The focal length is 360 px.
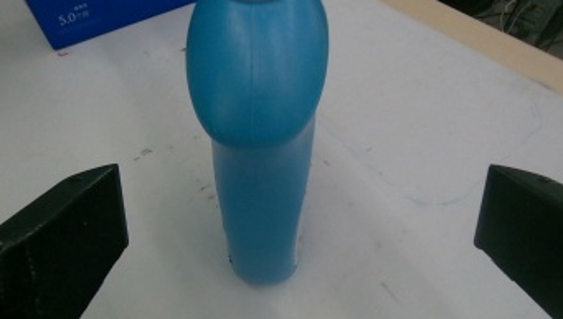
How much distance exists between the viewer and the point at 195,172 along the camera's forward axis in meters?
0.28

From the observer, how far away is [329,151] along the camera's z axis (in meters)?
0.30

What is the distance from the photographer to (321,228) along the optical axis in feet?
0.84

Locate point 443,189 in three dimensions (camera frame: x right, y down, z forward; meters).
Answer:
(0.123, 0.023, 0.279)

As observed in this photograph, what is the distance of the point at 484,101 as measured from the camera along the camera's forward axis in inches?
13.36

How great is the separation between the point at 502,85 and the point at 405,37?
111 mm

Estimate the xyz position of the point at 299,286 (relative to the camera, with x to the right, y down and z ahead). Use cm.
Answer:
(1.1, 8.1, 23.1)

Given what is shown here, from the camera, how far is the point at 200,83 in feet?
0.39

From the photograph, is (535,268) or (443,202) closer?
(535,268)

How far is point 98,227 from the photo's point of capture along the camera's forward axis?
8.0 centimetres

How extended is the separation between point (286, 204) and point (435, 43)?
1.052ft

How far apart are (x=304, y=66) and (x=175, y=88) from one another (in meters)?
0.26

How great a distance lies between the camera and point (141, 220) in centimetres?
25.8

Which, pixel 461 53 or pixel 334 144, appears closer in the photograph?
pixel 334 144

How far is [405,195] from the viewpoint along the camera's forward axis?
0.28m

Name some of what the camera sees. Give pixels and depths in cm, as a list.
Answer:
- bottle (260, 123): 11.7 cm

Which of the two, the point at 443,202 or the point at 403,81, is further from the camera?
the point at 403,81

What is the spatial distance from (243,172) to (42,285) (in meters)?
0.08
